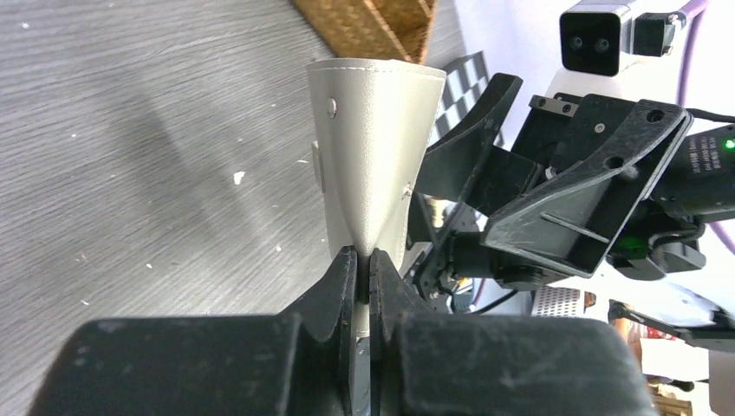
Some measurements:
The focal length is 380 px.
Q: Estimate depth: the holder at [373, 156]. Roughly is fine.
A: 5 inches
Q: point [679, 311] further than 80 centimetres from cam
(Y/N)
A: N
